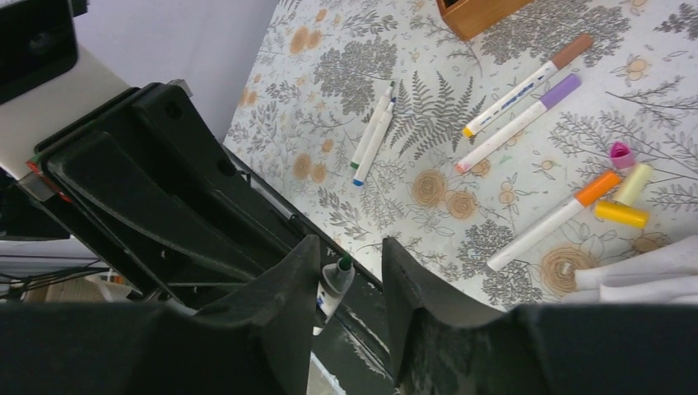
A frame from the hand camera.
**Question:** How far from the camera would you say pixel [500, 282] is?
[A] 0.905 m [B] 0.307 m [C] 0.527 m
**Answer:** B

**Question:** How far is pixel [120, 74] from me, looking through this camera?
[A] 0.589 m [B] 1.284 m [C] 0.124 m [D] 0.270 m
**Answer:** A

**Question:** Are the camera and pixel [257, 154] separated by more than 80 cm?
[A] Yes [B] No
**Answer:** B

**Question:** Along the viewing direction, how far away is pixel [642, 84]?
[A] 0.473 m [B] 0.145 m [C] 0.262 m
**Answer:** C

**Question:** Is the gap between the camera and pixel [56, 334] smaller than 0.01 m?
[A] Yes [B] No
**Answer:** B

